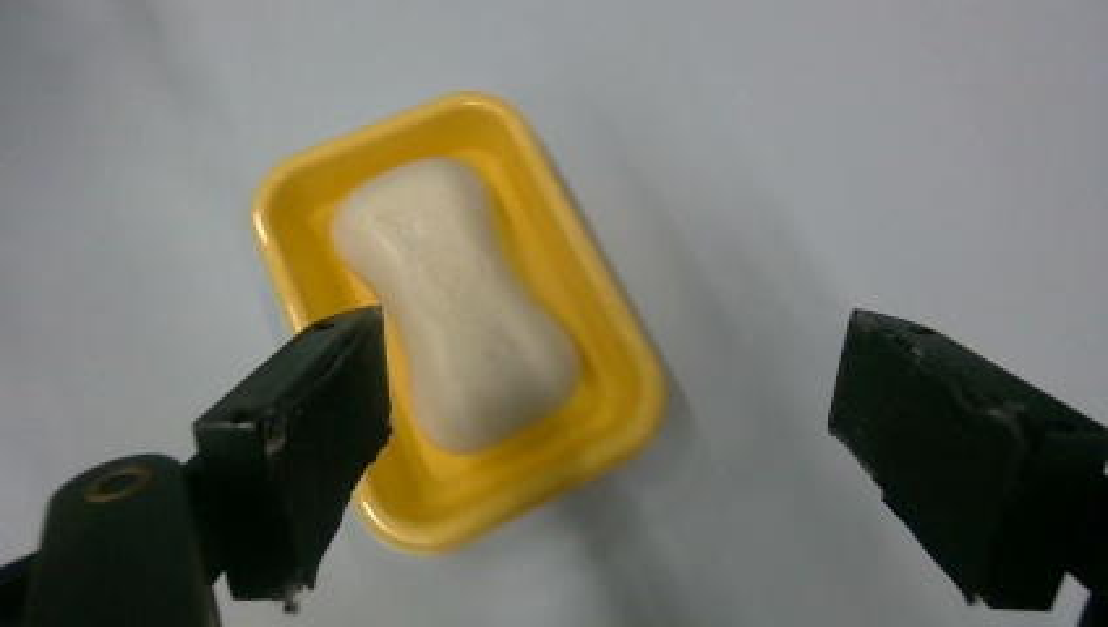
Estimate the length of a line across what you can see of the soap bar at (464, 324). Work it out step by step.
Real size: about 8.8 cm
Edge pixels: (387, 171), (517, 430)
Apparent size = sqrt((517 - 387)^2 + (430 - 171)^2) = 290 px
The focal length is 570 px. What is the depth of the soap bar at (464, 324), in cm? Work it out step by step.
Depth = focal length * real size / apparent size = 570 * 8.8 / 290 = 17.3 cm
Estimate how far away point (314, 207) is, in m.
0.19
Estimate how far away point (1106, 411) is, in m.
0.21
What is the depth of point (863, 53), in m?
0.25
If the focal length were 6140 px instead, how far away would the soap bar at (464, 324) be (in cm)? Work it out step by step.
Depth = focal length * real size / apparent size = 6140 * 8.8 / 290 = 186.3 cm
